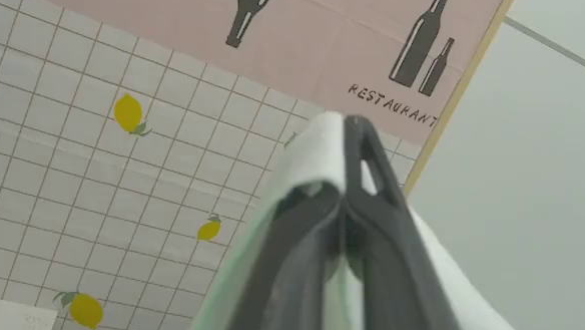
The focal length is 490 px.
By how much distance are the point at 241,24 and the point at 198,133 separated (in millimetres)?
179

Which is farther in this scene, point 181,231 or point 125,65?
point 181,231

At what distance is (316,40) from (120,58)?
0.925 feet

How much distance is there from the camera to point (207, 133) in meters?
0.763

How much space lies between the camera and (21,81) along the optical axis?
0.679 m

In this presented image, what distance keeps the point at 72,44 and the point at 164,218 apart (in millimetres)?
298

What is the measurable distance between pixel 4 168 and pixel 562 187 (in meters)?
1.174

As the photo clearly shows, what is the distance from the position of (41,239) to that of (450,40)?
2.326 feet

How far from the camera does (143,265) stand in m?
0.836

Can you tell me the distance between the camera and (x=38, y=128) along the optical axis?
0.711 metres

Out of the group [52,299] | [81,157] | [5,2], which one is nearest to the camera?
[5,2]

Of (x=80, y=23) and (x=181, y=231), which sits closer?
(x=80, y=23)

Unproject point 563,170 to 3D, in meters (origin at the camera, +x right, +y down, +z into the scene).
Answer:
(0.658, 0.013, 1.175)

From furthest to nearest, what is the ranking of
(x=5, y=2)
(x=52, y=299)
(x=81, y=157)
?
(x=52, y=299), (x=81, y=157), (x=5, y=2)

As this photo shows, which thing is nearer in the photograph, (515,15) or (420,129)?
(420,129)

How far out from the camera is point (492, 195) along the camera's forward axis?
45.70 inches

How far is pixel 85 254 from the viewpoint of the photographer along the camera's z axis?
0.808 m

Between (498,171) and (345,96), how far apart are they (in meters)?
0.544

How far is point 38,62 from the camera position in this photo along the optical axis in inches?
26.44

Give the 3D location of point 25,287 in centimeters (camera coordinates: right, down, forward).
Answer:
(-41.5, 18.7, 81.5)

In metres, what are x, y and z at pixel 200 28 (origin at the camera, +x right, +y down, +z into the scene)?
(-0.132, -0.195, 0.694)

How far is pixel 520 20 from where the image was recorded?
984 mm

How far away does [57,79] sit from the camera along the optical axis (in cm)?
68.7
